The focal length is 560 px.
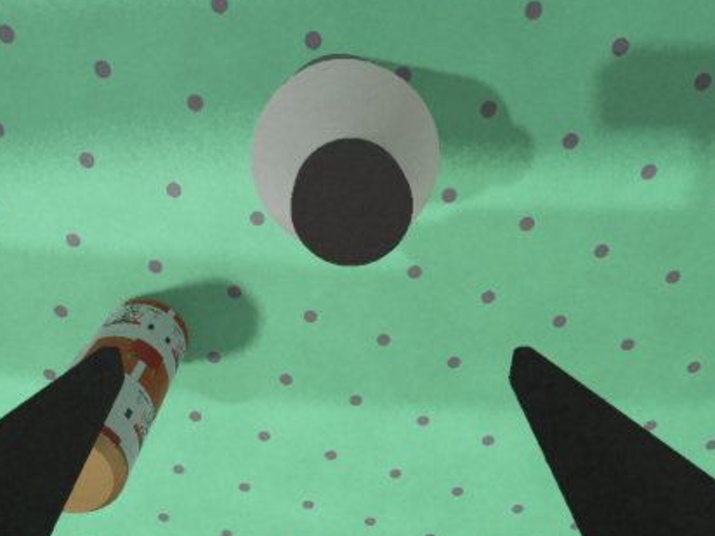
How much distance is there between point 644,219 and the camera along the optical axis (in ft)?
1.143

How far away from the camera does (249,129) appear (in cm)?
31.7

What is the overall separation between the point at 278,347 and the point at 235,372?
35 millimetres

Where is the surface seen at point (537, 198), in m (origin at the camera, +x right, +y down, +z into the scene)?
(0.104, -0.040, 0.340)

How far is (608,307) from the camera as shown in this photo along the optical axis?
0.369 meters

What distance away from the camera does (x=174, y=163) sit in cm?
32.2

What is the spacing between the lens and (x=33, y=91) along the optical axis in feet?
0.996

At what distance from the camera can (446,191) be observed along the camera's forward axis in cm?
33.6

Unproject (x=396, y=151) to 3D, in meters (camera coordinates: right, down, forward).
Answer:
(0.011, -0.032, 0.161)

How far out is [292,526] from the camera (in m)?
0.425

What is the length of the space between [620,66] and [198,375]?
1.015 feet

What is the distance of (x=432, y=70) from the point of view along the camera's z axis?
1.023 feet

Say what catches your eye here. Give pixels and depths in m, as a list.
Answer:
- bottle [351, 174]: 0.136 m
- can [144, 389]: 0.277 m

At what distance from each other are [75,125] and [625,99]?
0.991 feet
